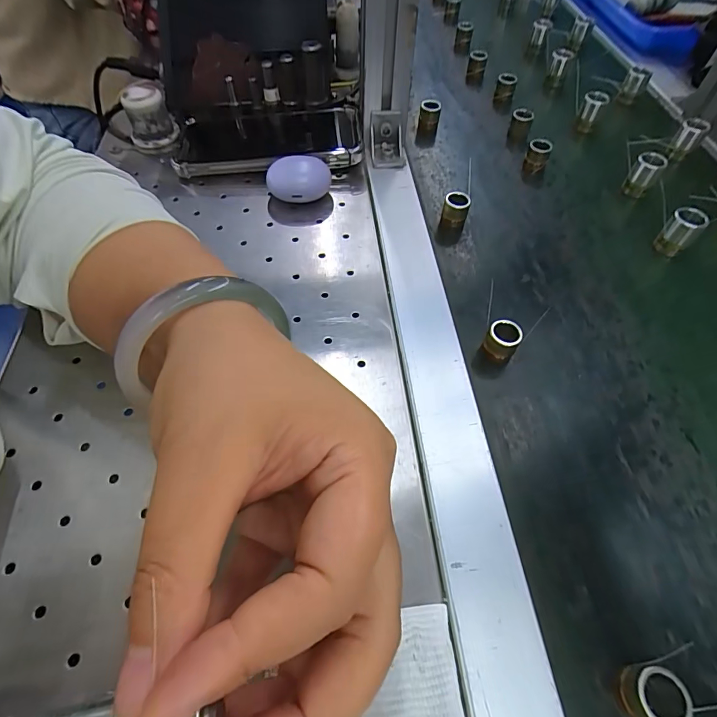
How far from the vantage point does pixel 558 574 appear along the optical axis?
0.208 metres

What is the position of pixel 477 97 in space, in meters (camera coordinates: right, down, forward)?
(0.134, -0.293, 0.475)

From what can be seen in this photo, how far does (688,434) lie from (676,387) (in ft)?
0.109

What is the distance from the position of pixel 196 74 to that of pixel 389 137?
7.44 inches

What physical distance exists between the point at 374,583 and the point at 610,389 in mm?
221

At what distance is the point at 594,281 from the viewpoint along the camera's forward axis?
0.324m

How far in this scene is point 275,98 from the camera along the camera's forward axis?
400 millimetres

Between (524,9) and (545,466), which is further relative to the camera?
(524,9)

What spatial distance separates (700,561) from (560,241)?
238 millimetres

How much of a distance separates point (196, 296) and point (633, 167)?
0.392m

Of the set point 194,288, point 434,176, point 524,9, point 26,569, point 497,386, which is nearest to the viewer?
point 194,288

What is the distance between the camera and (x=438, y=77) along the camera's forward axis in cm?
49.9

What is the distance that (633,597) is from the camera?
0.663 ft

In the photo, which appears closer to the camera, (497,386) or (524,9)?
(497,386)

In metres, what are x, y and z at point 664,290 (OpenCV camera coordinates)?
(0.235, -0.052, 0.325)

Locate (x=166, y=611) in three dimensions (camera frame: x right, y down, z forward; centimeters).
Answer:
(-4.6, 6.0, 10.0)

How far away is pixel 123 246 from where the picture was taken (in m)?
0.202

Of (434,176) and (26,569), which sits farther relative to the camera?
(434,176)

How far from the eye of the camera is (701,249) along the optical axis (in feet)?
1.178

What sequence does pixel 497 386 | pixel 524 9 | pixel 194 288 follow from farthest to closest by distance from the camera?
pixel 524 9
pixel 497 386
pixel 194 288

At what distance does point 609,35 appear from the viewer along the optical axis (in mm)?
523

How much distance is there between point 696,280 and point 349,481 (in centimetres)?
35.8

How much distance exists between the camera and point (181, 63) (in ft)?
1.267
